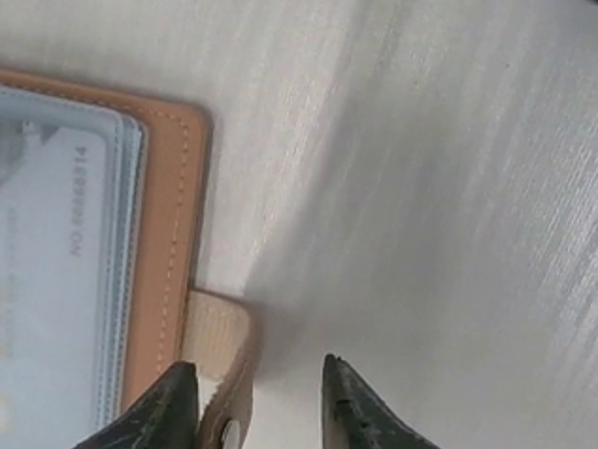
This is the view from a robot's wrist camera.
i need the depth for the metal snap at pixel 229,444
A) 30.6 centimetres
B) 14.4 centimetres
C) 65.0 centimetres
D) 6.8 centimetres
B
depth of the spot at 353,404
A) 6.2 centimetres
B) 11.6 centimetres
B
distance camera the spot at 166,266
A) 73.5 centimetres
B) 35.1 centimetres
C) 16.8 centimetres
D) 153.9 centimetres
C
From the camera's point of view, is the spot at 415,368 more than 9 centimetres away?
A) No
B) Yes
B
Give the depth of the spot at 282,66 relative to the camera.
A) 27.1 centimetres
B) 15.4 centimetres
B
